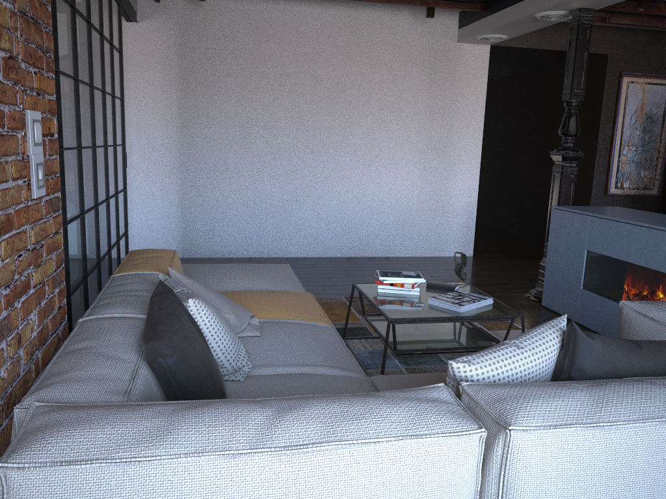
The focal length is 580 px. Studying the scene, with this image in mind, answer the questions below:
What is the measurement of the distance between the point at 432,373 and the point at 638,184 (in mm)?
6032

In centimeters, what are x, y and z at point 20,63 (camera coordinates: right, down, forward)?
(-89, -54, 163)

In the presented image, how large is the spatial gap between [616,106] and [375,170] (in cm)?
306

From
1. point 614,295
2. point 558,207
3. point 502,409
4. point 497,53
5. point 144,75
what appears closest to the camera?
point 502,409

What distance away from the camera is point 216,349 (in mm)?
2069

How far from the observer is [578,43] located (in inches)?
182

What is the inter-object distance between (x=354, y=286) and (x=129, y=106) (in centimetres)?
353

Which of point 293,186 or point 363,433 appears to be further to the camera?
point 293,186

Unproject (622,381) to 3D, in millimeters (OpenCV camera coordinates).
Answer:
(796, 353, 1589)

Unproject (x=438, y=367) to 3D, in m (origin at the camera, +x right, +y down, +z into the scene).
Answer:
(0.61, 0.66, 3.35)

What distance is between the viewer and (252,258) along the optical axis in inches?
247

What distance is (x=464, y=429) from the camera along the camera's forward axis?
1305mm

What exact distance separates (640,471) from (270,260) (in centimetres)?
505

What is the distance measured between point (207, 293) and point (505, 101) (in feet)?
25.7

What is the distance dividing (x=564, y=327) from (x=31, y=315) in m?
1.62

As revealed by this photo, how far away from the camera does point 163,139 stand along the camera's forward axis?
5.94 metres

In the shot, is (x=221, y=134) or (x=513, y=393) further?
(x=221, y=134)

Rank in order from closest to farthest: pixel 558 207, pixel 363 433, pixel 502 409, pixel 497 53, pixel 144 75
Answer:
1. pixel 363 433
2. pixel 502 409
3. pixel 558 207
4. pixel 144 75
5. pixel 497 53

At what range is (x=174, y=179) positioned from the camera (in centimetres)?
604

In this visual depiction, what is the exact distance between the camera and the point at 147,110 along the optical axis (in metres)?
5.86

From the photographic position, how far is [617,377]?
170 cm

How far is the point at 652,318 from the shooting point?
7.55 ft
